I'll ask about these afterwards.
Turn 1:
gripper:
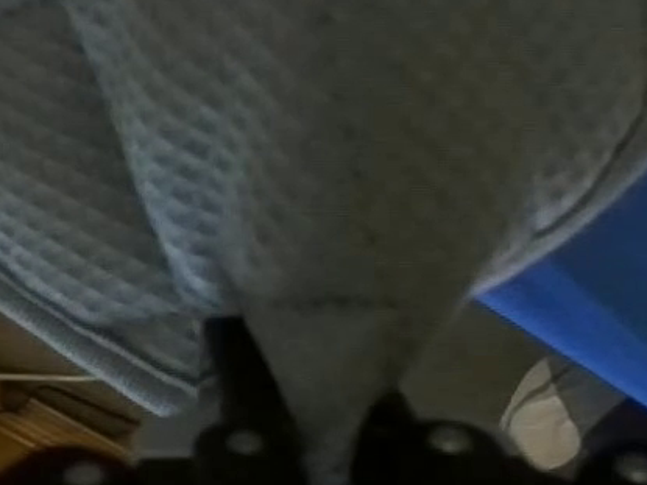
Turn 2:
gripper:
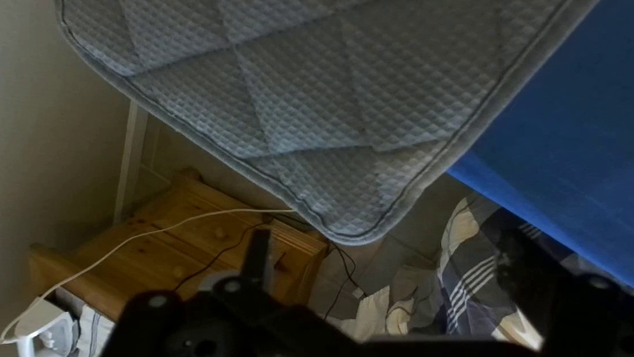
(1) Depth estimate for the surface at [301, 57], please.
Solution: 16.8 cm.
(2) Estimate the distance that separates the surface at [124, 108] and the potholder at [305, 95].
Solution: 142.7 cm.
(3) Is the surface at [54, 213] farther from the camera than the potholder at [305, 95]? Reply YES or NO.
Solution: YES.
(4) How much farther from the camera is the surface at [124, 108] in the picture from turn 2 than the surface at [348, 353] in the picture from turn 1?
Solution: 126.4 cm.
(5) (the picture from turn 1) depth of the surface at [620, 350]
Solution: 34.1 cm.
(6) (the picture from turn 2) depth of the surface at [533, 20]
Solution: 14.2 cm.
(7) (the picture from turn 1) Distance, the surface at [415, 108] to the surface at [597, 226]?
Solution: 16.5 cm.
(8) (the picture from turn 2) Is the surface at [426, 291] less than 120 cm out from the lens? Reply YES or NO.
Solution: YES.
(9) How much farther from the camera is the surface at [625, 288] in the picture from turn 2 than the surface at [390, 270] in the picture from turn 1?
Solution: 13.8 cm.
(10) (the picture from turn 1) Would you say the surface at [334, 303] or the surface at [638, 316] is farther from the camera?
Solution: The surface at [638, 316].
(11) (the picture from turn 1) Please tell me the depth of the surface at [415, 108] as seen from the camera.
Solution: 17.2 cm.
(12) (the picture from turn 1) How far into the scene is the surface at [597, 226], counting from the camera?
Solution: 32.6 cm.
